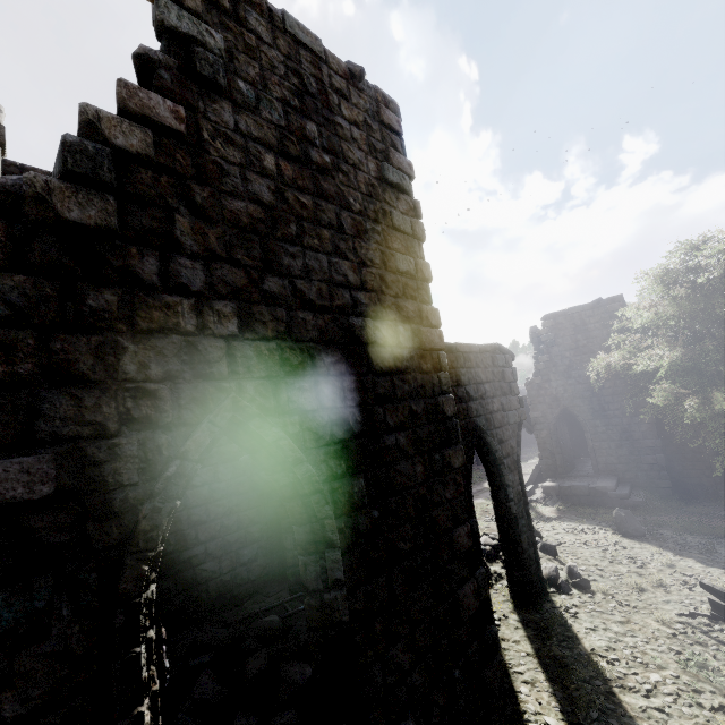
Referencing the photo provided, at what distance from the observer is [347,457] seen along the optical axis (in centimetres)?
446

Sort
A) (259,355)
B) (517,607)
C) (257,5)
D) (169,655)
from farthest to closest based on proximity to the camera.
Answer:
(517,607), (169,655), (257,5), (259,355)

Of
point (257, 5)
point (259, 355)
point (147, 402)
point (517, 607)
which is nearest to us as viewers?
point (147, 402)

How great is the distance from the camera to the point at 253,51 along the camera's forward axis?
4707mm

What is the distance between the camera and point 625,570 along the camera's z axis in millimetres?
10898

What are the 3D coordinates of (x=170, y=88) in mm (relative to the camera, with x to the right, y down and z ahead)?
(-1999, -2848, 3773)

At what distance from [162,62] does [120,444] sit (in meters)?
3.85

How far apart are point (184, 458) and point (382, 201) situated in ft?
16.4

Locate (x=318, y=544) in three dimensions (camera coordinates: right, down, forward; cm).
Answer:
(-48, 199, 396)

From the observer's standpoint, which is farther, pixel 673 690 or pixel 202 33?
pixel 673 690

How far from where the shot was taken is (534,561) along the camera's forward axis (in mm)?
9805

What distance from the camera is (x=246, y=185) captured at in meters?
4.21

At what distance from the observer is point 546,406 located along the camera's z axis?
73.3 feet

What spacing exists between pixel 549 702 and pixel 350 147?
383 inches

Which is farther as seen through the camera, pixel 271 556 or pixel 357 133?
pixel 271 556

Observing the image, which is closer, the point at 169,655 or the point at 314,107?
the point at 314,107

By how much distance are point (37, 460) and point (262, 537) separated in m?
7.72

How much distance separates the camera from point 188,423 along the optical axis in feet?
10.6

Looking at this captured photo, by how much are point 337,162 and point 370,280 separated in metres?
1.85

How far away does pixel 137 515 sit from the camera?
2.84 metres

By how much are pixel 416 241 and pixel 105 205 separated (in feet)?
15.9

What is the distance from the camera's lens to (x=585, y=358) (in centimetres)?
2106

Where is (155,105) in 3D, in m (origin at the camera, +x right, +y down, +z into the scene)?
(-2.04, -2.53, 3.57)
